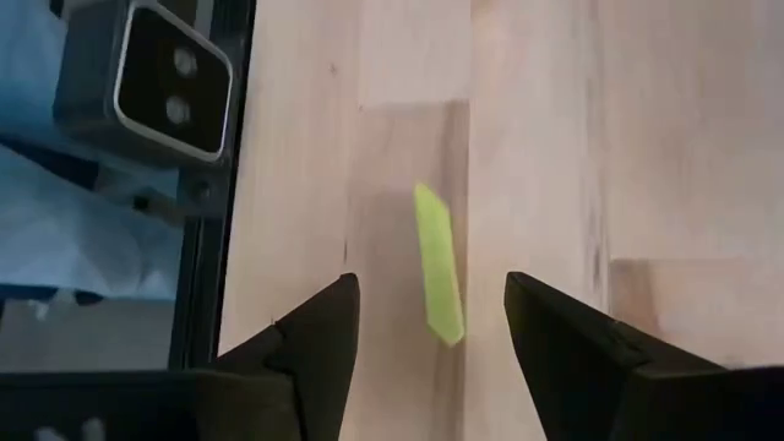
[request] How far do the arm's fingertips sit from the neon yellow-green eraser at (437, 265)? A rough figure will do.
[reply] 3 cm.
